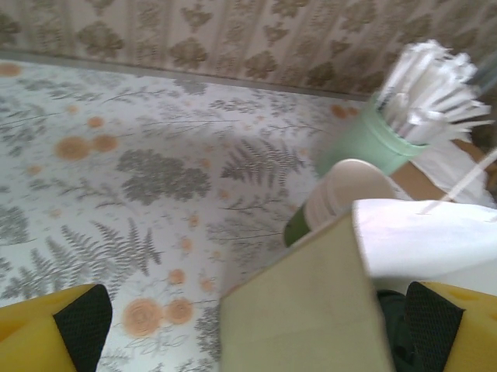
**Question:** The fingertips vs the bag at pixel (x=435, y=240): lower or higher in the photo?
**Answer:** lower

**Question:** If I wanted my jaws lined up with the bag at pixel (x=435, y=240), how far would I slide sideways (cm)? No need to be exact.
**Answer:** 14 cm to the right

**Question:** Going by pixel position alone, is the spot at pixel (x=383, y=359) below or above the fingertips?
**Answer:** below

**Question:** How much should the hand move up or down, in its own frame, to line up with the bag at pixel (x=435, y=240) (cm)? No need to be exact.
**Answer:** 7 cm down

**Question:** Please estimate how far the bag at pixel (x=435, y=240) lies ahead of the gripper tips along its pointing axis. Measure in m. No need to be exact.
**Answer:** 0.12 m

